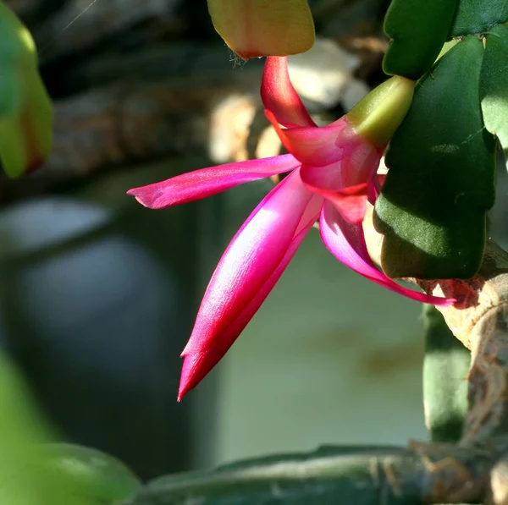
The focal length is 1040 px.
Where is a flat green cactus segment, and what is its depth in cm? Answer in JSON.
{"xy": [438, 175], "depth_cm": 17.8}
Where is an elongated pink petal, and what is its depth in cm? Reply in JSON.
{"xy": [246, 272], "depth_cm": 16.6}
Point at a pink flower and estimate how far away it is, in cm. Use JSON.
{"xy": [278, 216], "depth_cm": 16.9}
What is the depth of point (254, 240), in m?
0.168
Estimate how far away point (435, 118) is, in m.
0.178
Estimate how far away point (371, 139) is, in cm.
17.3
